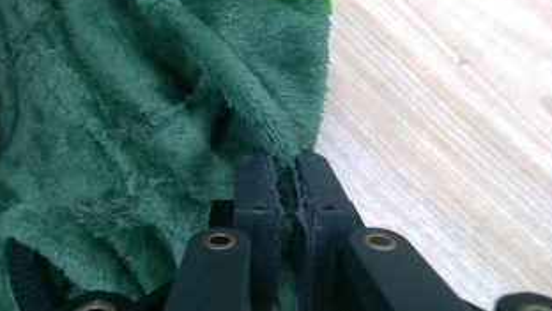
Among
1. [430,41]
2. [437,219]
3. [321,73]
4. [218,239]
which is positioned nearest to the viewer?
[218,239]

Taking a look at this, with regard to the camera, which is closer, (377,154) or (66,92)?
(66,92)

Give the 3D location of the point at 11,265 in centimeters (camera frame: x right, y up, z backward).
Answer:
(-6.3, -2.6, -8.7)

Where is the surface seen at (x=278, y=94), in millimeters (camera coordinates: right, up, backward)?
(0, 15, -95)

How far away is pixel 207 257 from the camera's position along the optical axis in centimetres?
6.4

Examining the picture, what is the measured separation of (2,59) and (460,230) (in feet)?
0.546

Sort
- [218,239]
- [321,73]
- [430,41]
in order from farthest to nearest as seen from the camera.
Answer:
[430,41], [321,73], [218,239]

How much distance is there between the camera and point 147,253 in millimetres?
97

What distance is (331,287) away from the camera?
7.9 centimetres

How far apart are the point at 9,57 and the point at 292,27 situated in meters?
0.085

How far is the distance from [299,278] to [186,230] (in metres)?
0.033

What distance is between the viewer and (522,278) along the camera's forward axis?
0.147 metres

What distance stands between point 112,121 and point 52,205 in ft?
0.096

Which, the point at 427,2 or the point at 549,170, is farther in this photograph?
the point at 427,2

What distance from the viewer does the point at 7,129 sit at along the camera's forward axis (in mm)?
110

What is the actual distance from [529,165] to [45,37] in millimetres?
182

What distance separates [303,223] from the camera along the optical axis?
82 mm

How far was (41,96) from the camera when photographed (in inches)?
4.27

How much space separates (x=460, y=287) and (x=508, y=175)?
1.94 inches

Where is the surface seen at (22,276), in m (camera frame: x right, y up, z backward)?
(-0.060, -0.029, -0.086)

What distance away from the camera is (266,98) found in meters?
0.090

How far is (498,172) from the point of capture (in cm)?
15.9

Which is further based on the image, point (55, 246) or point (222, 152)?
point (222, 152)
